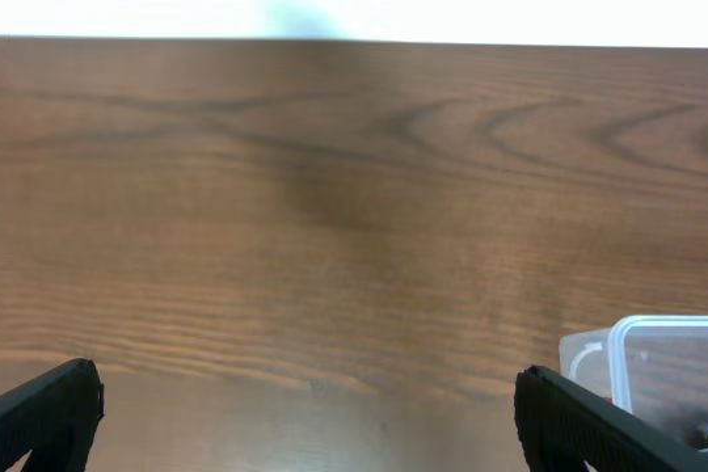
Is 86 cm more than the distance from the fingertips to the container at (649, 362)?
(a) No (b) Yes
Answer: b
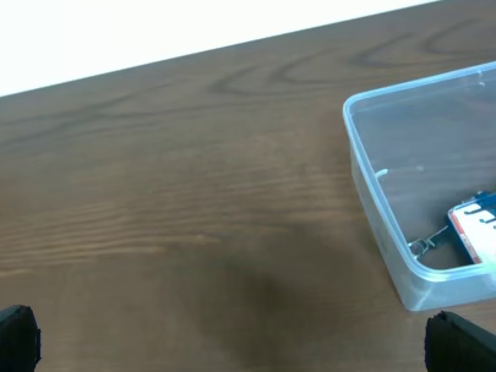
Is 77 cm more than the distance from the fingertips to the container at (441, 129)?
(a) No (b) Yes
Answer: b
